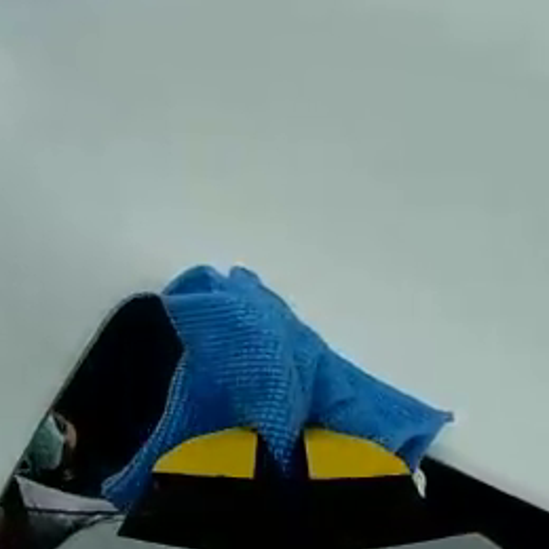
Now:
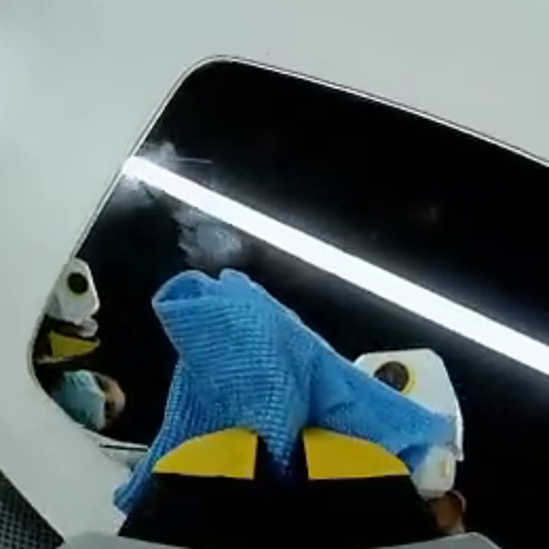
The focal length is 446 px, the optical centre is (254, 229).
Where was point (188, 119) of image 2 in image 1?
[118, 359]
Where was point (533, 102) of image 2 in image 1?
[521, 392]
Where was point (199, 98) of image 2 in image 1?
[131, 333]
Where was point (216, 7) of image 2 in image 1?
[164, 182]
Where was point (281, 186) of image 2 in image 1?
hidden
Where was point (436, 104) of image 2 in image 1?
hidden
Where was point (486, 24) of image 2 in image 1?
[494, 266]
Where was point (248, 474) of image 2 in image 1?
on the gripper
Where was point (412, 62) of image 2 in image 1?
[390, 325]
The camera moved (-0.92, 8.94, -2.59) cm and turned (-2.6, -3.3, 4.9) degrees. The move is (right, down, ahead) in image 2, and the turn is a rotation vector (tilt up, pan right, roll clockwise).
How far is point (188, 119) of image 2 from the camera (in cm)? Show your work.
In image 1: (118, 359)
Lens distortion: too large to triangulate
Depth ≈ 18.1 cm
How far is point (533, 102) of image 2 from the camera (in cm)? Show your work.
In image 1: (521, 392)
Lens distortion: too large to triangulate
Depth ≈ 14.3 cm
